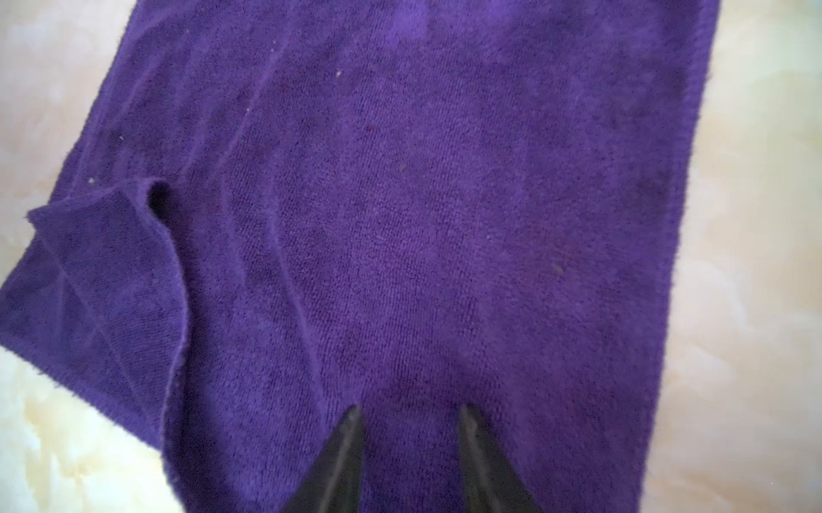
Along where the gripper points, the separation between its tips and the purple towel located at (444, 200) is 4.8 cm.
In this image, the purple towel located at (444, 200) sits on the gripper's right.
